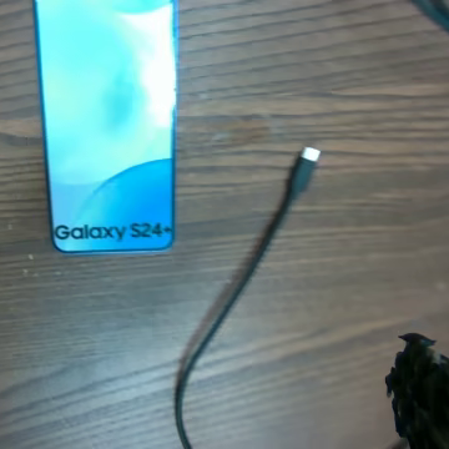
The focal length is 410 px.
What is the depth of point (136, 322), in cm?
27.5
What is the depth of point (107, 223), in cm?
24.6
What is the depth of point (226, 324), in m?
0.283
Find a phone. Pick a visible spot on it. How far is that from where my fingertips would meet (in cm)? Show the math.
Where the fingertips would meet: at (169, 368), depth ≈ 9.5 cm
Phone: at (106, 39), depth ≈ 22.0 cm
Ahead = object depth − fingertip depth = 22.0 − 9.5 = 12.5 cm
Right of the fingertips ≈ -3.5 cm
Down from the fingertips ≈ -13.5 cm
Total distance = √(ahead² + right² + down²) = √(12.5² + (-3.5)² + (-13.5)²) = 18.7 cm
